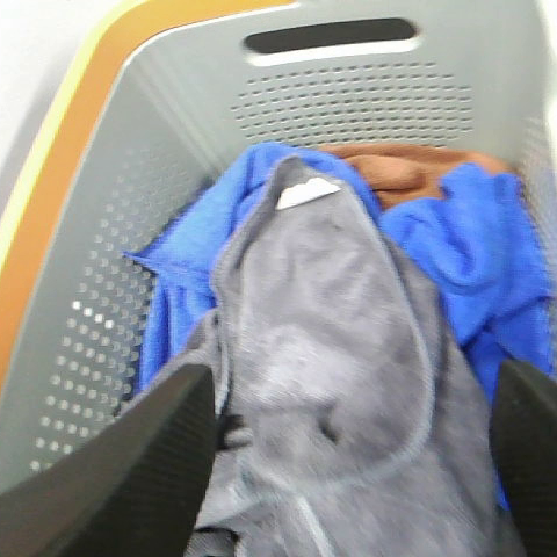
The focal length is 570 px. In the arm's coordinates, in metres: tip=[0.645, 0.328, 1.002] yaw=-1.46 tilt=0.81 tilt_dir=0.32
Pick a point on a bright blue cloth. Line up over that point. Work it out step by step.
Bright blue cloth: at (482, 257)
Spot straight below the gripper: (412, 461)
Gap right in the image ~ 0.039 m
Gap up in the image ~ 0.111 m
Image right, in the arm's axes = (cos(yaw), sin(yaw)) = (cos(-1.46), sin(-1.46)) = (0.111, -0.994)
Image up, in the arm's axes = (-sin(yaw), cos(yaw)) = (0.994, 0.111)
Move = gap right * image right + gap up * image up = 0.039 * (0.111, -0.994) + 0.111 * (0.994, 0.111) = (0.115, -0.026) m
Goal = tip + move = (0.645, 0.328) + (0.115, -0.026) = (0.760, 0.302) m
Length of the move = sqrt(0.115**2 + (-0.026)**2) = 0.118 m
Lined up already (within 0.02 m)? 0.118 >= 0.02, so no
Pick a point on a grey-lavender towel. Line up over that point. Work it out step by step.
Grey-lavender towel: at (332, 349)
Spot straight below the gripper: (412, 461)
Gap right in the image ~ -0.041 m
Gap up in the image ~ 0.055 m
Image right, in the arm's axes = (cos(yaw), sin(yaw)) = (cos(-1.46), sin(-1.46)) = (0.111, -0.994)
Image up, in the arm's axes = (-sin(yaw), cos(yaw)) = (0.994, 0.111)
Move = gap right * image right + gap up * image up = -0.041 * (0.111, -0.994) + 0.055 * (0.994, 0.111) = (0.050, 0.047) m
Goal = tip + move = (0.645, 0.328) + (0.050, 0.047) = (0.695, 0.375) m
Length of the move = sqrt(0.050**2 + 0.047**2) = 0.069 m
Lined up already (within 0.02 m)? 0.069 >= 0.02, so no
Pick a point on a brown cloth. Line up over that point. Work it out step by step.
Brown cloth: at (389, 163)
Spot straight below the gripper: (412, 461)
Gap right in the image ~ -0.019 m
Gap up in the image ~ 0.215 m
Image right, in the arm's axes = (cos(yaw), sin(yaw)) = (cos(-1.46), sin(-1.46)) = (0.111, -0.994)
Image up, in the arm's axes = (-sin(yaw), cos(yaw)) = (0.994, 0.111)
Move = gap right * image right + gap up * image up = -0.019 * (0.111, -0.994) + 0.215 * (0.994, 0.111) = (0.212, 0.043) m
Goal = tip + move = (0.645, 0.328) + (0.212, 0.043) = (0.857, 0.371) m
Length of the move = sqrt(0.212**2 + 0.043**2) = 0.216 m
Lined up already (within 0.02 m)? 0.216 >= 0.02, so no
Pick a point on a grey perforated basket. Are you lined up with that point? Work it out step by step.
Grey perforated basket: at (158, 174)
Spot straight below the gripper: (412, 461)
Gap right in the image ~ -0.167 m
Gap up in the image ~ 0.184 m
Image right, in the arm's axes = (cos(yaw), sin(yaw)) = (cos(-1.46), sin(-1.46)) = (0.111, -0.994)
Image up, in the arm's axes = (-sin(yaw), cos(yaw)) = (0.994, 0.111)
Move = gap right * image right + gap up * image up = -0.167 * (0.111, -0.994) + 0.184 * (0.994, 0.111) = (0.164, 0.186) m
Goal = tip + move = (0.645, 0.328) + (0.164, 0.186) = (0.809, 0.514) m
Length of the move = sqrt(0.164**2 + 0.186**2) = 0.248 m
Lined up (within 0.02 m)? 0.248 >= 0.02, so no
